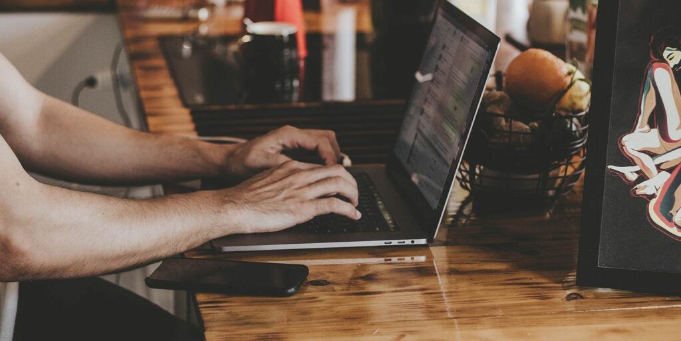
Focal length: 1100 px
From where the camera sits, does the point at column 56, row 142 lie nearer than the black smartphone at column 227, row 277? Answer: no
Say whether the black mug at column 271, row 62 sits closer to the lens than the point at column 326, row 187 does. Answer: no
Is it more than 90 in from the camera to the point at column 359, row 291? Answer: no
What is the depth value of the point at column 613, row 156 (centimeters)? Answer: 98.3 cm
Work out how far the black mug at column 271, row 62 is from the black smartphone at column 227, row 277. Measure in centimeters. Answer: 71.4 cm
